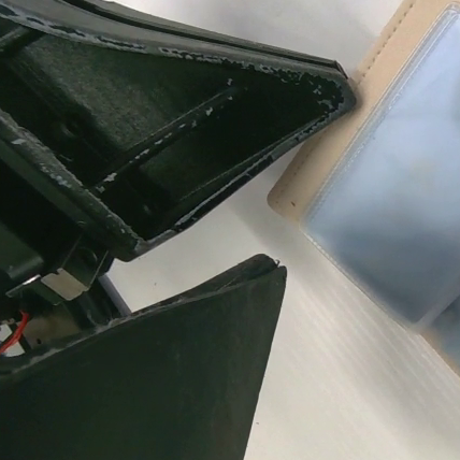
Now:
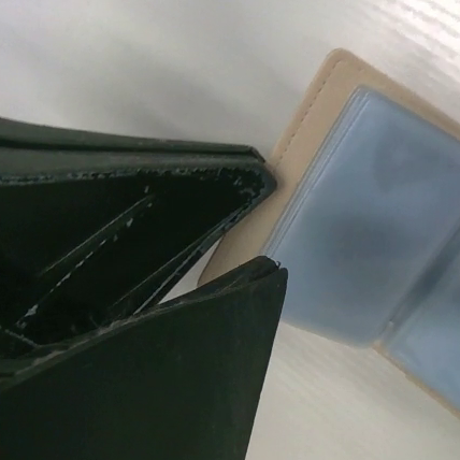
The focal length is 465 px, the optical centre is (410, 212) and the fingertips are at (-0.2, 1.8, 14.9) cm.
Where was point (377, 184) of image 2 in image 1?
[454, 121]
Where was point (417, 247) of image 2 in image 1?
out of view
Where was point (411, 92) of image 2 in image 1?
out of view
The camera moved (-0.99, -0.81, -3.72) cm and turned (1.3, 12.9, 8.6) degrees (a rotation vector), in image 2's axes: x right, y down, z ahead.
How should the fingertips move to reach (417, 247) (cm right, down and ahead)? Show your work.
Match in image 1: out of view, so can't triangulate
Depth by eye ~ 18.8 cm
Right of the camera = (x - centre x) * depth / focal length = (417 - 410) * 18.8 / 465 = 0.3 cm
Down from the camera = (y - centre y) * depth / focal length = (247 - 212) * 18.8 / 465 = 1.4 cm
From the fingertips = (right, down, depth) - fingertips = (0.3, 1.4, 18.8) - (-0.2, 1.8, 14.9) = (0.5, -0.4, 3.9) cm
Between the fingers? no
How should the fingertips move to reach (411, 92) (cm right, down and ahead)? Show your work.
Match in image 1: out of view, so can't triangulate
Depth by eye ~ 18.8 cm
Right of the camera = (x - centre x) * depth / focal length = (411 - 410) * 18.8 / 465 = 0.0 cm
Down from the camera = (y - centre y) * depth / focal length = (92 - 212) * 18.8 / 465 = -4.9 cm
From the fingertips = (right, down, depth) - fingertips = (0.0, -4.9, 18.8) - (-0.2, 1.8, 14.9) = (0.2, -6.7, 3.9) cm
Between the fingers? no
